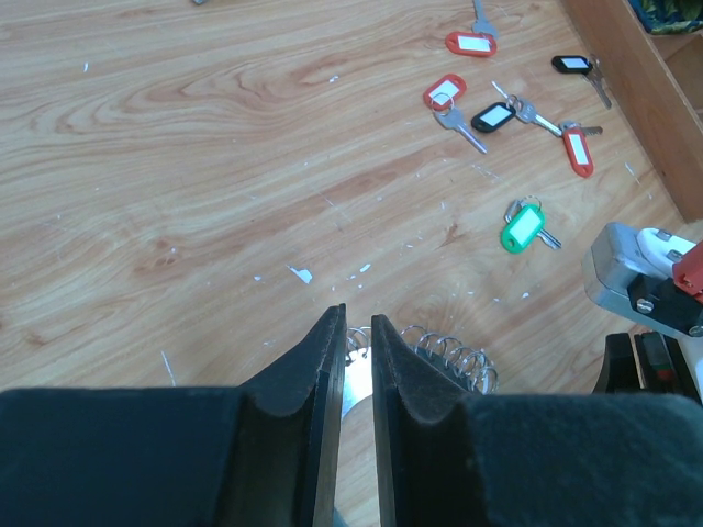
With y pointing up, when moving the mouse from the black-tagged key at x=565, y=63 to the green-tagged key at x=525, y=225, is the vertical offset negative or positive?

negative

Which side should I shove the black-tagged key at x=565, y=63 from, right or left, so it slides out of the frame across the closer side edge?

left

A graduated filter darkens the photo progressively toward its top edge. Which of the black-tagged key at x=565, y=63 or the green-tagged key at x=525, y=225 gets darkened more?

the black-tagged key

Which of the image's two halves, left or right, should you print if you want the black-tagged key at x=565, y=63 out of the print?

left

